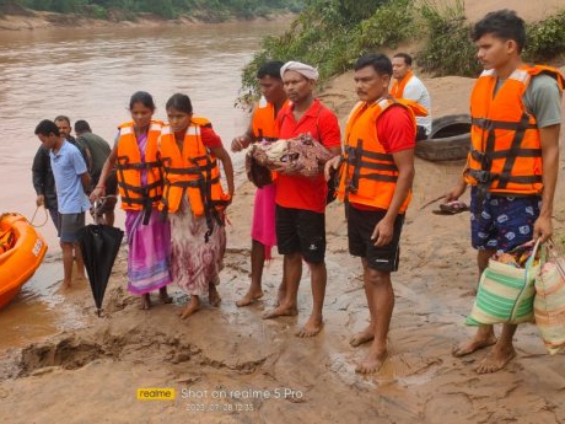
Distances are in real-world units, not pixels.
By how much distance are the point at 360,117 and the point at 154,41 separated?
3327 cm

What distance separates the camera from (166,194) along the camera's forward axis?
4521 millimetres

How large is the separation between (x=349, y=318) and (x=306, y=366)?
2.27 ft

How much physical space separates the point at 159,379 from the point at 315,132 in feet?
5.26

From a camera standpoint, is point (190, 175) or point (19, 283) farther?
point (19, 283)

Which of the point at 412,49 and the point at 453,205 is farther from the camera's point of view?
the point at 412,49

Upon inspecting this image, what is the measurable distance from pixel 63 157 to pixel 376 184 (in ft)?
9.88

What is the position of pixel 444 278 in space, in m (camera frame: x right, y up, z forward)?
(1.12, -0.46, 5.01)

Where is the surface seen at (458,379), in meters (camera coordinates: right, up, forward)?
(0.86, -0.82, 3.52)

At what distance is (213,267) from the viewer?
468cm

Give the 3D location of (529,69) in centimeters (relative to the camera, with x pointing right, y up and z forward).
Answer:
(109, 63, 322)

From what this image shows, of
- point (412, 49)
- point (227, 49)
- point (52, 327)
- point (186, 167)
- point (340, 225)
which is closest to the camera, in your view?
point (186, 167)

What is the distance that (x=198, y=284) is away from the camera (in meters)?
4.66

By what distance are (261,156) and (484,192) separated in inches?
47.9

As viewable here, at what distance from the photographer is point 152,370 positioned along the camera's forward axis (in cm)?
392

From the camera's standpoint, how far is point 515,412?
10.4 feet

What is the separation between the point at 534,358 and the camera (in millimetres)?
3592

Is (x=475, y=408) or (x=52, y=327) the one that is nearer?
(x=475, y=408)

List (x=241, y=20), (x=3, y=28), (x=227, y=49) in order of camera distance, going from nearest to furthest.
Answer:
(x=227, y=49)
(x=3, y=28)
(x=241, y=20)

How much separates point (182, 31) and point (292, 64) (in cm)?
4154

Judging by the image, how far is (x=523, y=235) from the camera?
3.35 m

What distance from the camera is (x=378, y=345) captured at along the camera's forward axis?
3753mm

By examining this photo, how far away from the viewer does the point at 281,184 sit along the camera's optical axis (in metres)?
4.08
